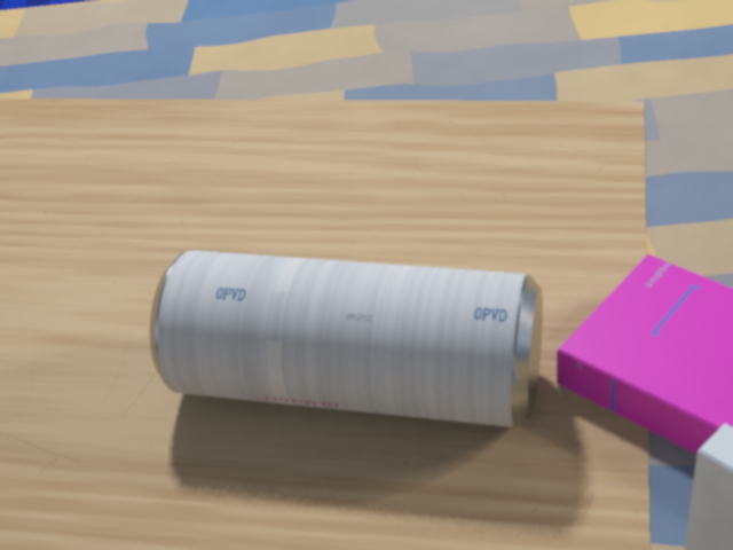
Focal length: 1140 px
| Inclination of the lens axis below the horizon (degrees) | 42 |
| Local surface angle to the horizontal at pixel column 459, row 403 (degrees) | 88 |
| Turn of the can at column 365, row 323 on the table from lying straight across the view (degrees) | 13 |
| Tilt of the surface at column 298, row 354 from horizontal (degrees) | 60 |
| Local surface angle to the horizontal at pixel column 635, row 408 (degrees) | 90 |
